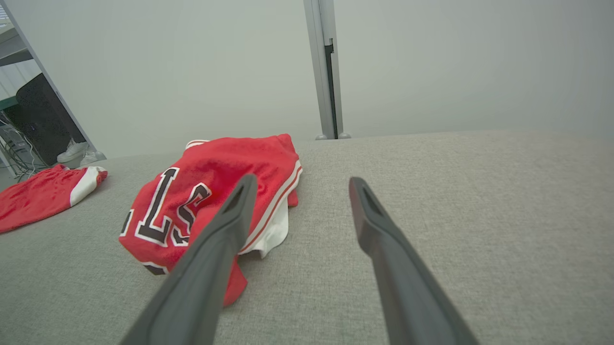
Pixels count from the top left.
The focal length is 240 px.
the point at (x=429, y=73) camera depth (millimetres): 563
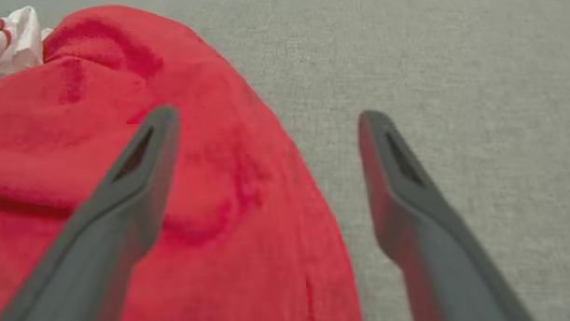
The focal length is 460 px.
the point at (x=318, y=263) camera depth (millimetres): 161
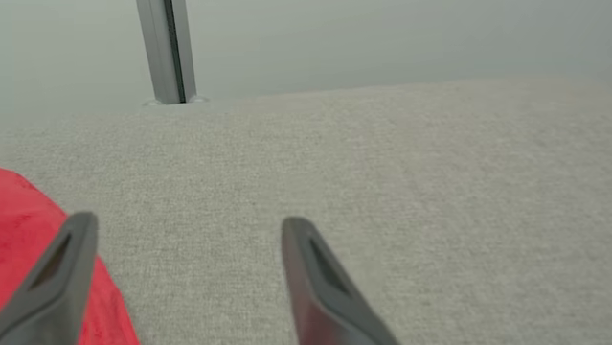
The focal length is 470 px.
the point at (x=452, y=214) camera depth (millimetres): 258
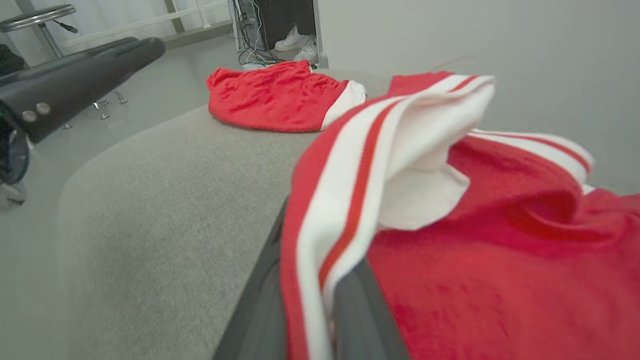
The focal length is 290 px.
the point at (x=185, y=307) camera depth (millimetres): 188
